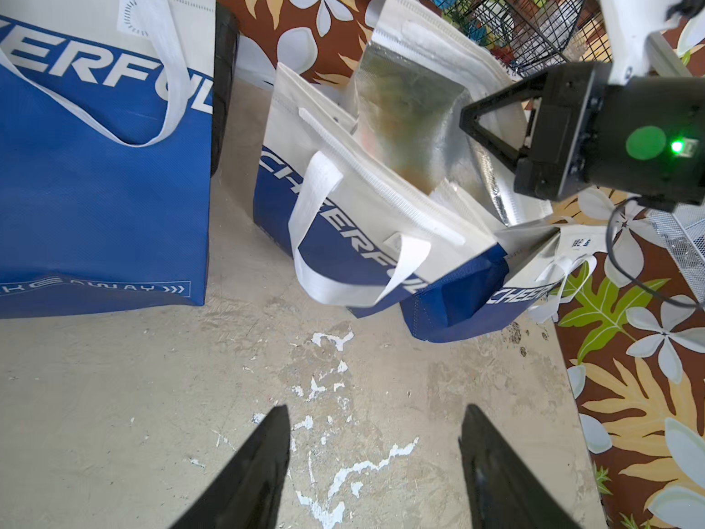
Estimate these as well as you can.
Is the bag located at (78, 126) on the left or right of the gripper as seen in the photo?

Left.

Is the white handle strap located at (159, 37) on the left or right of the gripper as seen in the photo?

Left.

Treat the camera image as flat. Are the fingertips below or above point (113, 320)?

Below.

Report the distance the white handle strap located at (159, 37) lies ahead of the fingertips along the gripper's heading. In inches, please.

Approximately 8 inches.

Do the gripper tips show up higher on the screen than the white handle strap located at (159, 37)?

No.

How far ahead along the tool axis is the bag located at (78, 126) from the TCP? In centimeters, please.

Approximately 16 centimeters.

